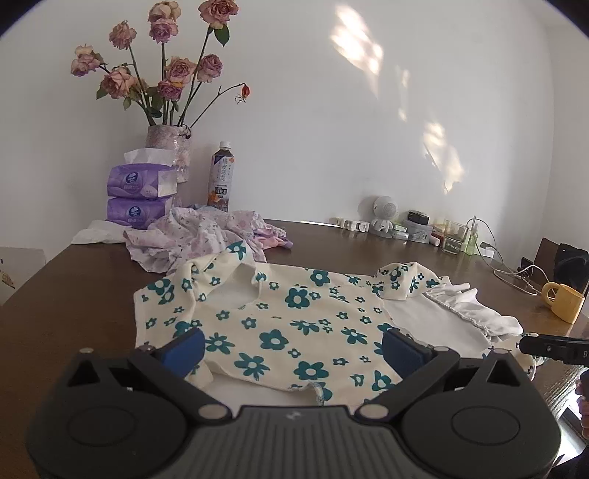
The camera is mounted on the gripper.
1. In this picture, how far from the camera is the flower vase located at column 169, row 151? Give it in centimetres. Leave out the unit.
51.1
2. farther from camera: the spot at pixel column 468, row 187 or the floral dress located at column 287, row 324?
spot at pixel column 468, row 187
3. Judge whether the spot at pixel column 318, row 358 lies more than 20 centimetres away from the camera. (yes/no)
Yes.
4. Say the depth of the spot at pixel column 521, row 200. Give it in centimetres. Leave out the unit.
107.2
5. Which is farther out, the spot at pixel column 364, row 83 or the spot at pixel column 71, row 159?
spot at pixel column 364, row 83
